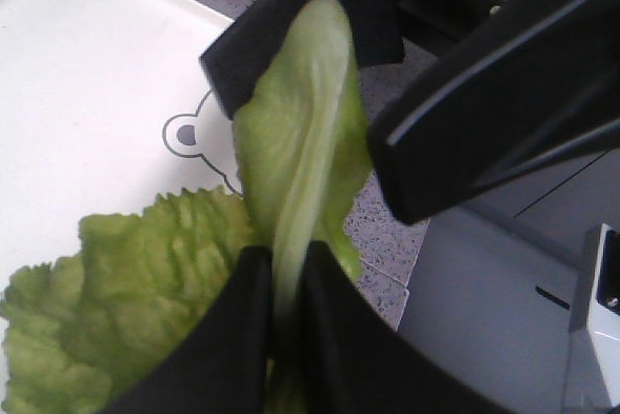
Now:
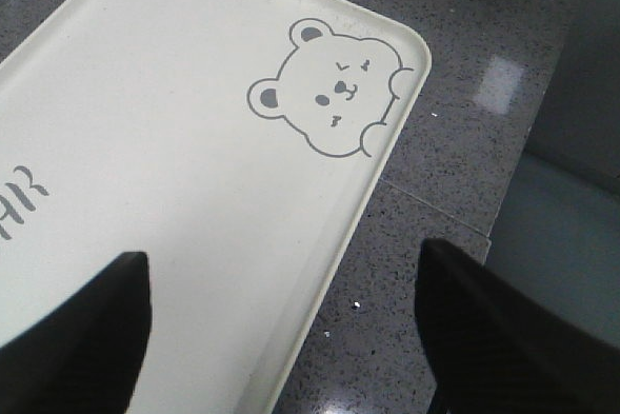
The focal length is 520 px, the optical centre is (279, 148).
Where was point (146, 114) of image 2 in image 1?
[45, 147]
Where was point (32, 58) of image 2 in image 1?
out of view
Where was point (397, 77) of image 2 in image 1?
hidden
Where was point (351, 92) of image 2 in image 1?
hidden
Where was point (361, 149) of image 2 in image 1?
hidden
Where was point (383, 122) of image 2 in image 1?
hidden
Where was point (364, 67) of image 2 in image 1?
hidden
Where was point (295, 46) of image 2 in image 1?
hidden
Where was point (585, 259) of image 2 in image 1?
[487, 295]
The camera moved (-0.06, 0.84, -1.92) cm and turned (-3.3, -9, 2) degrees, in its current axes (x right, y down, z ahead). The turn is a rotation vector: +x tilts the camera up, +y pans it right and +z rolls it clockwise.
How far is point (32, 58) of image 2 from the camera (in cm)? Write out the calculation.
In image 1: out of view, so can't triangulate
Estimated depth ≈ 37.6 cm
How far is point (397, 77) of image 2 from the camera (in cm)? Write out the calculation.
In image 1: hidden, so can't triangulate
Estimated depth ≈ 39.3 cm
